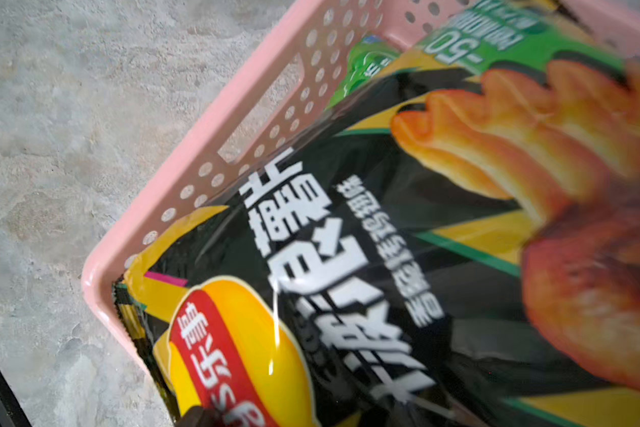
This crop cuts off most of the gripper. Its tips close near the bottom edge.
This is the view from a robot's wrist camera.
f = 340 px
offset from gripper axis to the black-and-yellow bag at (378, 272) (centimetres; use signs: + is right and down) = (2.0, -4.1)
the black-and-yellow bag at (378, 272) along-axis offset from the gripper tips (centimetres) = 0.9
